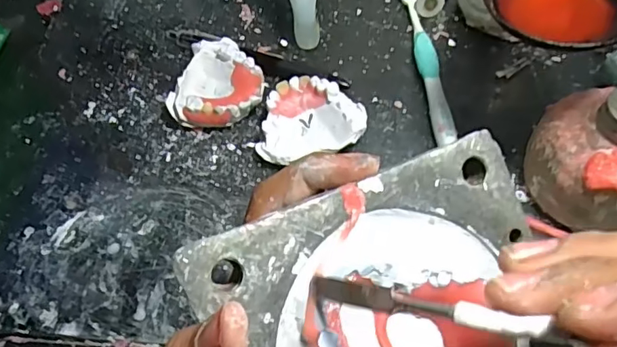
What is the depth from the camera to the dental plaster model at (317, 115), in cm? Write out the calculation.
Opposite edges: (261, 123), (367, 123)
Physical span across the view ≈ 6.6 cm
Apparent span = 367 − 261 = 106 px
Focal length ≈ 530 px
Depth = focal length × physical span ÷ apparent span = 530 × 6.6 ÷ 106 = 33.0 cm
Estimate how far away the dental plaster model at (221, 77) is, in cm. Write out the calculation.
Opposite edges: (168, 94), (263, 94)
Physical span across the view ≈ 6.3 cm
Apparent span = 263 − 168 = 95 px
Depth = focal length × physical span ÷ apparent span = 530 × 6.3 ÷ 95 = 35.1 cm
